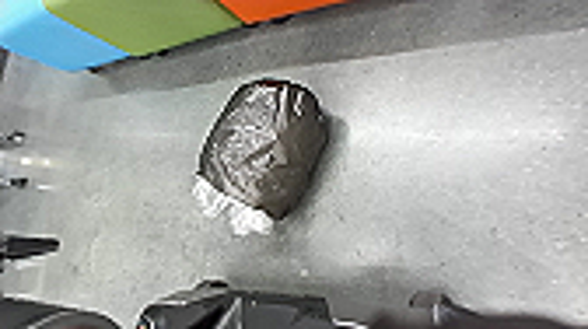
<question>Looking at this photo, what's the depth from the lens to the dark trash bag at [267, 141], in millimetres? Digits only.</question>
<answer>742</answer>
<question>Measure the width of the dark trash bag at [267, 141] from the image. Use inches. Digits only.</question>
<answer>9.9</answer>
